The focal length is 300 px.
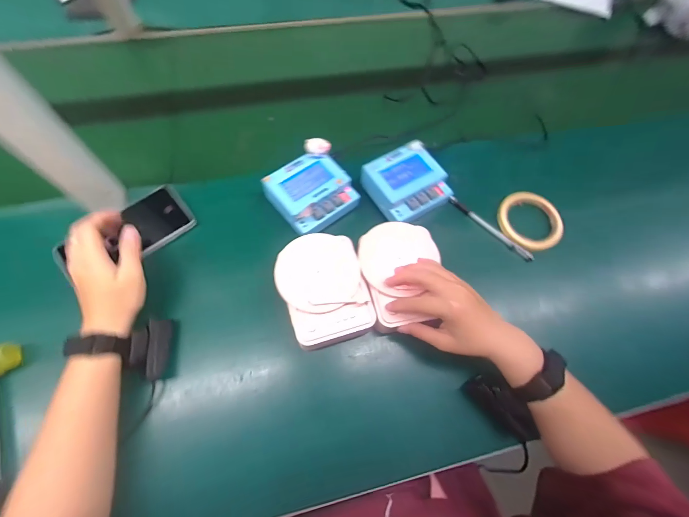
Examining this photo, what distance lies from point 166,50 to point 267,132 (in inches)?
15.48

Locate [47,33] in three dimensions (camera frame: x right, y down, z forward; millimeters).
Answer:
(-617, -468, 631)

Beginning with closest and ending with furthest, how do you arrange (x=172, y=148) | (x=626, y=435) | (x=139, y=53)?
(x=626, y=435), (x=172, y=148), (x=139, y=53)

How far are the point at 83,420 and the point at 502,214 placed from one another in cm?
56.6

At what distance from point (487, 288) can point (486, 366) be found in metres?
0.126

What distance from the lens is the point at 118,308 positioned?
1.080ft

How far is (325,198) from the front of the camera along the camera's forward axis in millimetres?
429

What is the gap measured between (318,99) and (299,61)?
291 millimetres

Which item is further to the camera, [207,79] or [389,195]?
[207,79]

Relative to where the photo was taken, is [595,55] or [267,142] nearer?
[267,142]

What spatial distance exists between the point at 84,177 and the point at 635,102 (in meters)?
1.138

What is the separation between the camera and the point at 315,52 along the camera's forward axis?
75.2cm

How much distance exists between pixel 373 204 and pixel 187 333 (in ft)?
1.140

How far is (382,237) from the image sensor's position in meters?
0.395

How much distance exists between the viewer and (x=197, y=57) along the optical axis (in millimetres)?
755

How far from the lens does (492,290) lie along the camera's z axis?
0.438m

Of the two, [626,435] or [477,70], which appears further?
[477,70]

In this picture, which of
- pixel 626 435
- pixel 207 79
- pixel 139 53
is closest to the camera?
pixel 626 435

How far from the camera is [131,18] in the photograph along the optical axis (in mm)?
607

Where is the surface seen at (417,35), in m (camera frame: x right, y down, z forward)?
(0.154, -0.468, 0.636)

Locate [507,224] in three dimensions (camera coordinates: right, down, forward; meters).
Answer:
(0.245, -0.050, 0.455)

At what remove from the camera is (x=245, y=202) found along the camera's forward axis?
496 mm

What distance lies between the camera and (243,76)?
0.801m
